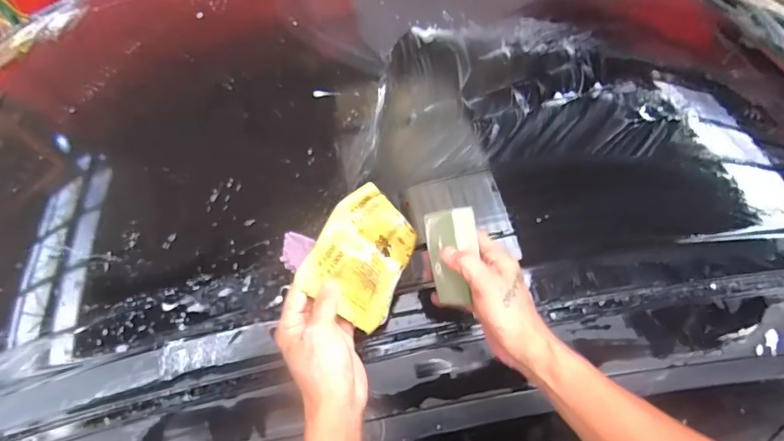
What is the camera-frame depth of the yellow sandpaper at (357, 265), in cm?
49.0
